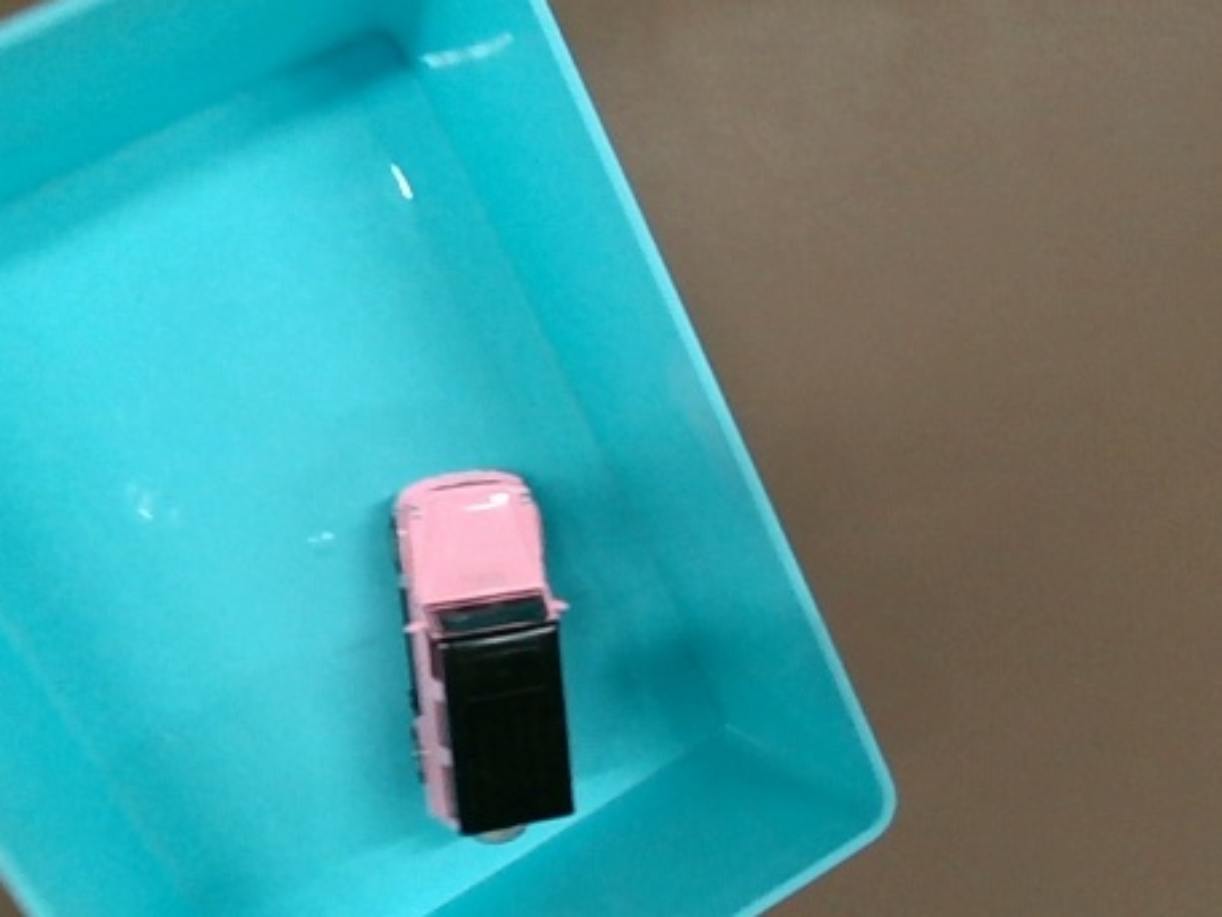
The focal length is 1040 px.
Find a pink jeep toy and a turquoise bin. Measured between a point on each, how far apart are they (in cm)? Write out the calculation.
Pink jeep toy: at (483, 612), depth ≈ 36.1 cm
Turquoise bin: at (65, 344), depth ≈ 35.2 cm
Gap across the image ≈ 16.9 cm
Depth gap = 36.1 - 35.2 = 0.9 cm
Straight-line distance = √(gap across the image² + depth gap²) = √(16.9² + 0.9²) = 16.9 cm
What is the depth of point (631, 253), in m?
0.296
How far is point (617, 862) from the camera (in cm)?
38.6
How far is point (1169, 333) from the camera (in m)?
0.459
